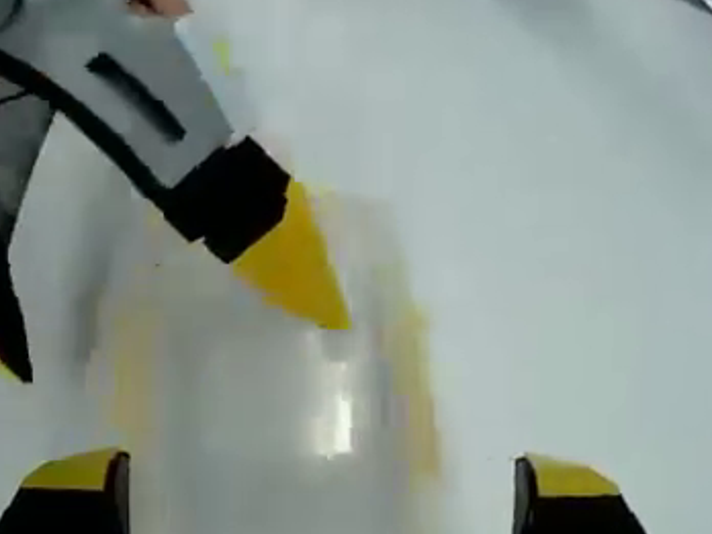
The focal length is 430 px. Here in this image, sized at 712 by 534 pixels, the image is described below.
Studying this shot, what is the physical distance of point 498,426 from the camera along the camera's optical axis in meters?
0.21

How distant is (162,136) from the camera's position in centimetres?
8.1

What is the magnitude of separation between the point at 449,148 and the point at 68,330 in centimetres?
28.1

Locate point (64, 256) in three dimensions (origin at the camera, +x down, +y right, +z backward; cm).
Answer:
(-0.7, -19.4, -24.4)

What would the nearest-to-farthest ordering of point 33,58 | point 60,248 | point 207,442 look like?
point 33,58 < point 207,442 < point 60,248

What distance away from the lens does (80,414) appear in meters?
0.20

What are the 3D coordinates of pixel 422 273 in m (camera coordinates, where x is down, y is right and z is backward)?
(0.004, 0.039, -0.249)

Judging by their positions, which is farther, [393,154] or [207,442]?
[393,154]

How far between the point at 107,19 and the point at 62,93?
0.02 meters

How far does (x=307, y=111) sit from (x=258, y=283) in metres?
0.24

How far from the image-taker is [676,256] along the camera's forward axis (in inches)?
10.51

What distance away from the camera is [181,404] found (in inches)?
8.12

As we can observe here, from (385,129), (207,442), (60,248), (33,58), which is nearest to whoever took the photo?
(33,58)

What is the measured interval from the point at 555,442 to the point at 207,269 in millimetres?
222

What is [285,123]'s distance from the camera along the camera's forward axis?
0.987 feet

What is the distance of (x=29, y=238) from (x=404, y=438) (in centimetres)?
28.6

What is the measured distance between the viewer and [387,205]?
0.886ft

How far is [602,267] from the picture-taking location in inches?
10.16

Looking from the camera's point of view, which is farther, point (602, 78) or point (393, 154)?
point (602, 78)

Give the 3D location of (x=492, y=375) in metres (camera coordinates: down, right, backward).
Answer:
(0.058, 0.074, -0.222)

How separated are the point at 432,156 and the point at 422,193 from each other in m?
0.04

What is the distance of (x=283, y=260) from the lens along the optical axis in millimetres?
99

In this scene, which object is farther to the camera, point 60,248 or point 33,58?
point 60,248
